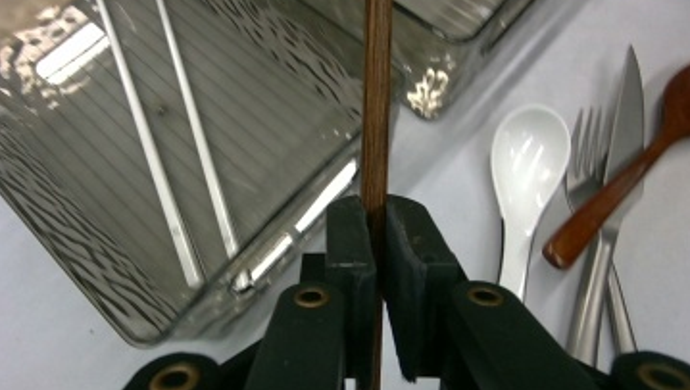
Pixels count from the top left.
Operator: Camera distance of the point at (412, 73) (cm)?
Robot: Approx. 22.9 centimeters
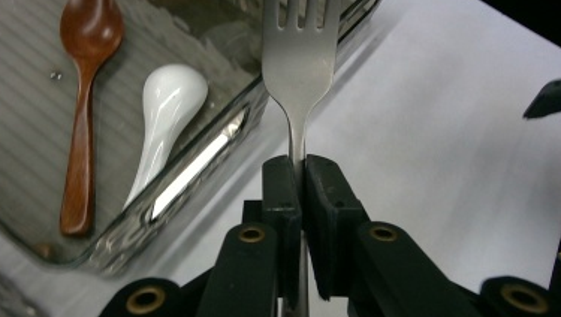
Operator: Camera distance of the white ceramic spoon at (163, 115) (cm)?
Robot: Approx. 21.1 centimeters
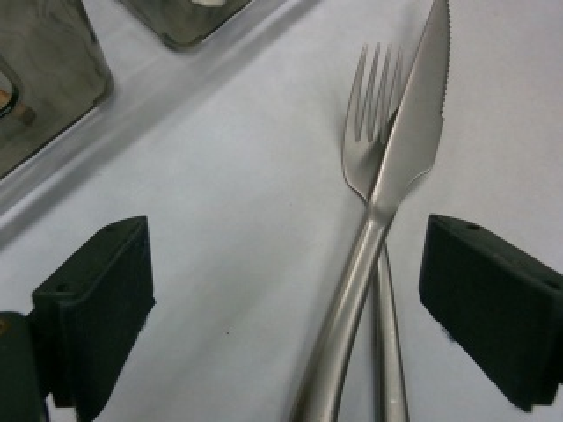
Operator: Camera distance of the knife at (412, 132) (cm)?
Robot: Approx. 16.7 centimeters
